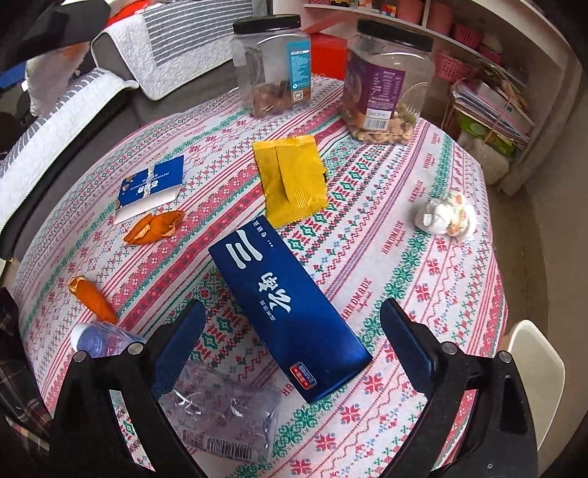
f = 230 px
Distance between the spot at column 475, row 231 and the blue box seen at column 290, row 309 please 22.2 cm
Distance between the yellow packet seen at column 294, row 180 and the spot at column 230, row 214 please 6.9 cm
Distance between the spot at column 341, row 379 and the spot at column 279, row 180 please 17.5 cm
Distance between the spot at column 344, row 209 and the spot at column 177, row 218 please 15.8 cm
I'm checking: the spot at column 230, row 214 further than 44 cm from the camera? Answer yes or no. No
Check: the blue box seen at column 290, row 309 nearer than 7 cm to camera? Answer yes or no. No
